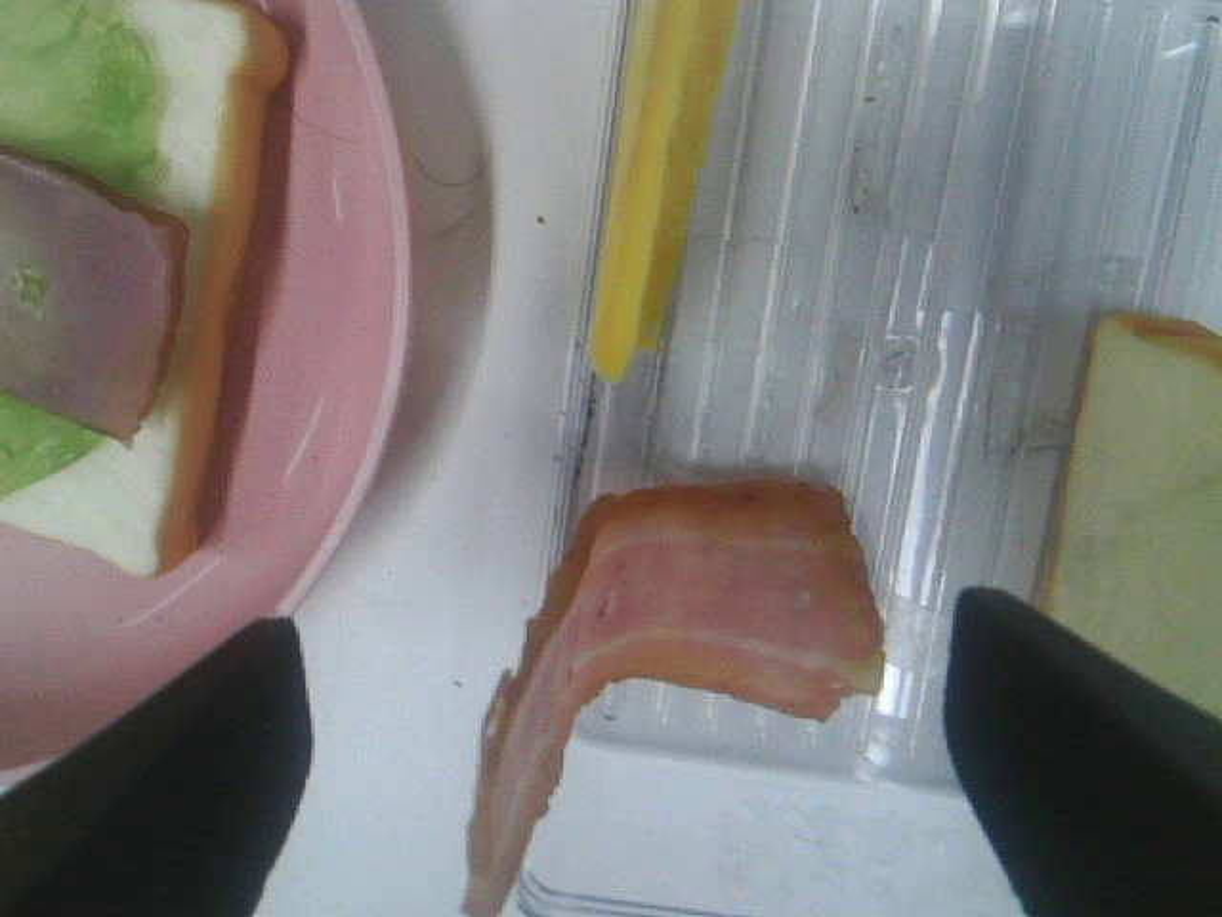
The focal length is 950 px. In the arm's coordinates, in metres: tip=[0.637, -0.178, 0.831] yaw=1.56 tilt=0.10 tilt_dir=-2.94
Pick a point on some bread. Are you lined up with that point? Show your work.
Bread: at (125, 505)
Spot straight below the gripper: (611, 458)
Error right in the picture ≈ -0.094 m
Error up in the picture ≈ -0.003 m
Picture right, in the arm's axes = (cos(yaw), sin(yaw)) = (cos(1.56), sin(1.56)) = (0.011, 1.000)
Picture up, in the arm's axes = (-sin(yaw), cos(yaw)) = (-1.000, 0.011)
Move = error right * picture right + error up * picture up = -0.094 * (0.011, 1.000) + (-0.003) * (-1.000, 0.011) = (0.002, -0.094) m
Target = tip + move = (0.637, -0.178) + (0.002, -0.094) = (0.639, -0.272) m
Distance to move = sqrt(0.002^2 + (-0.094)^2) = 0.094 m
Lined up (within 0.02 m)? 0.094 >= 0.02, so no
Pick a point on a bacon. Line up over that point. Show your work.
Bacon: at (718, 587)
Spot straight below the gripper: (611, 458)
Error right in the picture ≈ 0.022 m
Error up in the picture ≈ -0.024 m
Picture right, in the arm's axes = (cos(yaw), sin(yaw)) = (cos(1.56), sin(1.56)) = (0.011, 1.000)
Picture up, in the arm's axes = (-sin(yaw), cos(yaw)) = (-1.000, 0.011)
Move = error right * picture right + error up * picture up = 0.022 * (0.011, 1.000) + (-0.024) * (-1.000, 0.011) = (0.024, 0.022) m
Target = tip + move = (0.637, -0.178) + (0.024, 0.022) = (0.661, -0.156) m
Distance to move = sqrt(0.024^2 + 0.022^2) = 0.033 m
Lined up already (within 0.02 m)? 0.033 >= 0.02, so no
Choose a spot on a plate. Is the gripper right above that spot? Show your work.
Plate: at (96, 639)
Spot straight below the gripper: (611, 458)
Error right in the picture ≈ -0.110 m
Error up in the picture ≈ -0.037 m
Picture right, in the arm's axes = (cos(yaw), sin(yaw)) = (cos(1.56), sin(1.56)) = (0.011, 1.000)
Picture up, in the arm's axes = (-sin(yaw), cos(yaw)) = (-1.000, 0.011)
Move = error right * picture right + error up * picture up = -0.110 * (0.011, 1.000) + (-0.037) * (-1.000, 0.011) = (0.036, -0.110) m
Target = tip + move = (0.637, -0.178) + (0.036, -0.110) = (0.673, -0.288) m
Distance to move = sqrt(0.036^2 + (-0.110)^2) = 0.116 m
Lined up (within 0.02 m)? 0.116 >= 0.02, so no
